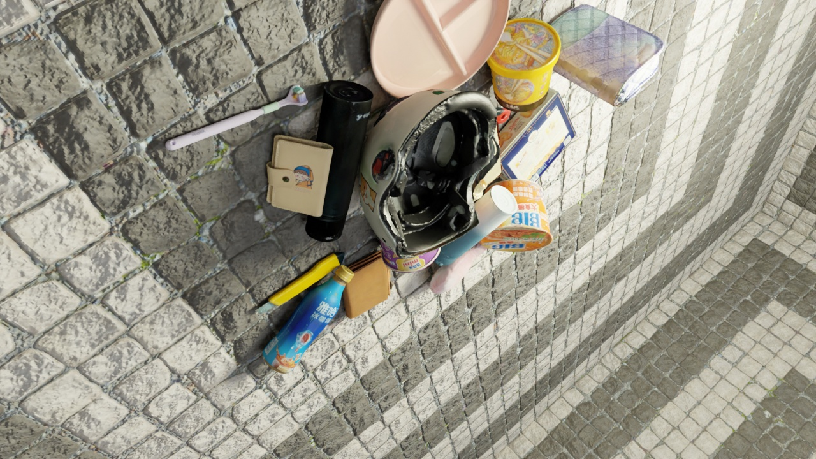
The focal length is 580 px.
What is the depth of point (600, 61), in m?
0.98
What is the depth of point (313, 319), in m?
1.01
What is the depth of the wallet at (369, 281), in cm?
112.6
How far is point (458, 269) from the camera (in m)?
1.24
